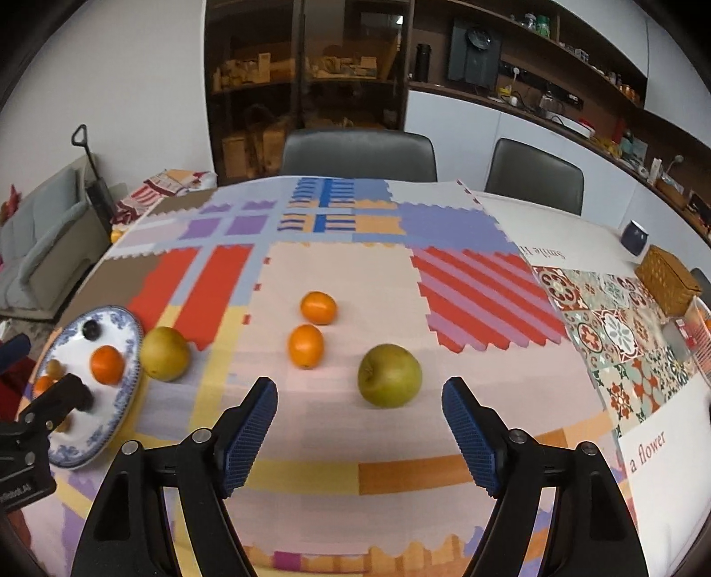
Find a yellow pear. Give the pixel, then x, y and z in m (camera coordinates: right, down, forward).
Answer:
(165, 354), at (-0.159, 0.040, 0.181)

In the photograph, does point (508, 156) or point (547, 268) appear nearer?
point (547, 268)

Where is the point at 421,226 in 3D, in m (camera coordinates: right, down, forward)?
(0.097, -0.125, 0.412)

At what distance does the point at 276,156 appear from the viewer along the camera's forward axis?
109.7 centimetres

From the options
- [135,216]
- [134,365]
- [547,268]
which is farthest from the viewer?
[135,216]

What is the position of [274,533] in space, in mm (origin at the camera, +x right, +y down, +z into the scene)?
(-57, 153, 130)

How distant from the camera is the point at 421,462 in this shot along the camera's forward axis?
0.175 metres

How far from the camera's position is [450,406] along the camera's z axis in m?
0.101

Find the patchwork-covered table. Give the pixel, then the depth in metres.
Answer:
[311, 448], 0.179 metres

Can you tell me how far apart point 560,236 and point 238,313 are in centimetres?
61.2

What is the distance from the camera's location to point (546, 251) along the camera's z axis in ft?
1.330

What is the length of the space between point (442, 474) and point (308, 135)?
653 millimetres

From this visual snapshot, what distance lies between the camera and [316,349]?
0.215 metres

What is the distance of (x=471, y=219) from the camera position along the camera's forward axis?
44.7 centimetres

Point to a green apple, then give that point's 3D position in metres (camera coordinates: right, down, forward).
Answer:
(390, 375), at (0.021, 0.047, 0.181)

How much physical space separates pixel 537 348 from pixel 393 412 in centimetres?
17.8

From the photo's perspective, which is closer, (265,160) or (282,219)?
(282,219)

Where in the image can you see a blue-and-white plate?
(118,413)

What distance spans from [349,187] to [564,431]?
1.725 ft

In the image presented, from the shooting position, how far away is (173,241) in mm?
362

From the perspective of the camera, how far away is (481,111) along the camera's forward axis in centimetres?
78.9
